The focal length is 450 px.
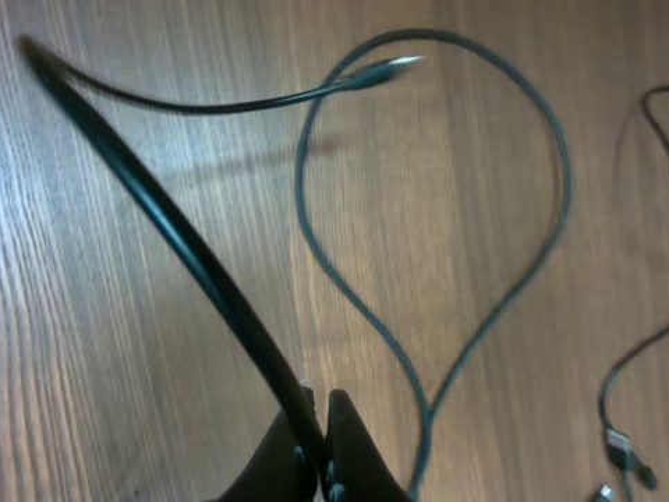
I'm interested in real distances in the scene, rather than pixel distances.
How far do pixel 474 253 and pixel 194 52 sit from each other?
0.20 m

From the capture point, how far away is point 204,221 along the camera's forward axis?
9.35 inches

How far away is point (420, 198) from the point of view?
274 mm

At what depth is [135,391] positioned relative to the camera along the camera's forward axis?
0.23 meters

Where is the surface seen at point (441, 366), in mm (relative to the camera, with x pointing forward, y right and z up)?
(283, 66, -72)

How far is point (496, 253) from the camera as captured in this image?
0.29 meters

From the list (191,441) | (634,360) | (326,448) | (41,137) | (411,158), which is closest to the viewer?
(326,448)

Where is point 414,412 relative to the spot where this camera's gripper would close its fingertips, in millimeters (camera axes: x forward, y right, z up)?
(184, 53, -65)

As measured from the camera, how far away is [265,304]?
0.25 metres

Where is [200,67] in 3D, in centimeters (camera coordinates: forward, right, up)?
(23.4, -7.0, 9.6)

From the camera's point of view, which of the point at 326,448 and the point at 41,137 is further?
the point at 41,137

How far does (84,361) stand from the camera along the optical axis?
0.22 meters

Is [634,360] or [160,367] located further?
[634,360]

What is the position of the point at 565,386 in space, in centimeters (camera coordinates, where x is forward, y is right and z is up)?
(31.2, 15.8, -9.3)

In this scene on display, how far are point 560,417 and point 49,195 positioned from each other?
341 millimetres

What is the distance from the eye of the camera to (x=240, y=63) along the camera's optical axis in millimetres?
240

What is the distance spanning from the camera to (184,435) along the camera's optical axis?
239 mm

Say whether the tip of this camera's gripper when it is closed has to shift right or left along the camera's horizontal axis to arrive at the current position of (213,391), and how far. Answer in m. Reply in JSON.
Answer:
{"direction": "left", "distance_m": 0.062}

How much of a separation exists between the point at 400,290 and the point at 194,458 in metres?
0.15

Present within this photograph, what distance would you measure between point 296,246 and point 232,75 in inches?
3.83

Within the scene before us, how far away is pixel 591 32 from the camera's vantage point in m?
0.31

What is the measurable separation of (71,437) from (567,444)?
0.31 m

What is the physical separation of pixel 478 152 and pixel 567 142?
6.9 cm

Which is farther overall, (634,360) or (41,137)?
(634,360)

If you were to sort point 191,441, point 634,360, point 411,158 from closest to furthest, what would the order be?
1. point 191,441
2. point 411,158
3. point 634,360

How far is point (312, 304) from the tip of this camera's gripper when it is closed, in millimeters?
162

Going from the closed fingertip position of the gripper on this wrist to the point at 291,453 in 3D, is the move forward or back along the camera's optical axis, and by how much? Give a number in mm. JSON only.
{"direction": "back", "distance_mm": 29}
